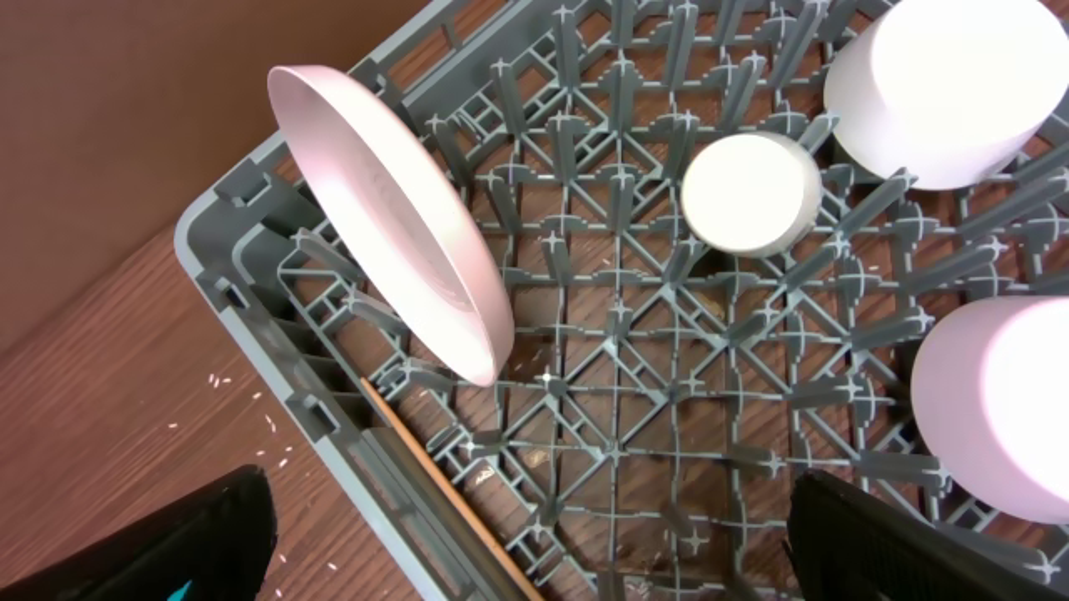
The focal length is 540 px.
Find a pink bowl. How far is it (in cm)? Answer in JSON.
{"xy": [1003, 401], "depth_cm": 25.2}
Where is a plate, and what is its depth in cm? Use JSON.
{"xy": [401, 234], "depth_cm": 31.8}
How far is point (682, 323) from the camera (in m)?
0.36
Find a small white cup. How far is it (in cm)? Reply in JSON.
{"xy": [754, 191], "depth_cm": 26.3}
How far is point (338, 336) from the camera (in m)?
0.39
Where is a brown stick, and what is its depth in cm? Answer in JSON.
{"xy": [451, 491], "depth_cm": 34.3}
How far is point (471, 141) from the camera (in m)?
0.42
